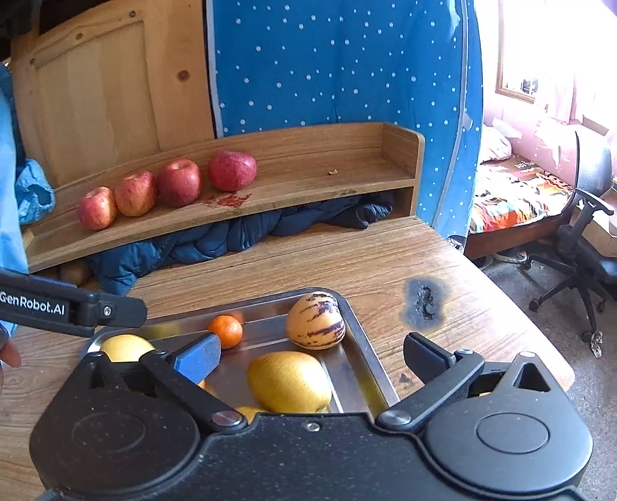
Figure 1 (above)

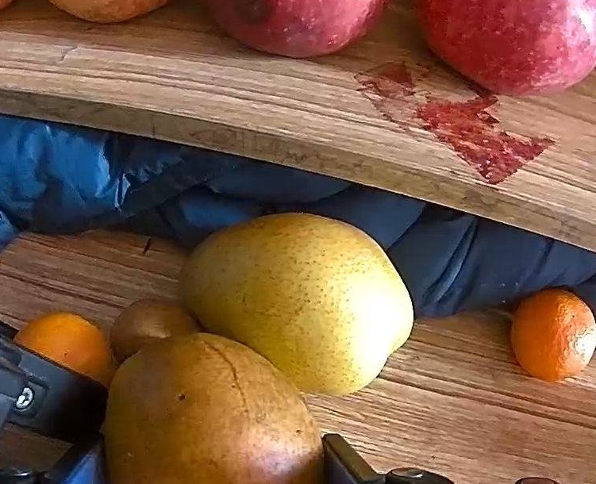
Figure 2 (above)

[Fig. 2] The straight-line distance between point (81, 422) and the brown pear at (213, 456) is 4.0cm.
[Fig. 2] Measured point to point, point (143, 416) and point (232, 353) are 2.5cm apart.
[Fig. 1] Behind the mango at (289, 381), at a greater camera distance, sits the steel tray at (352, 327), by 8.0cm.
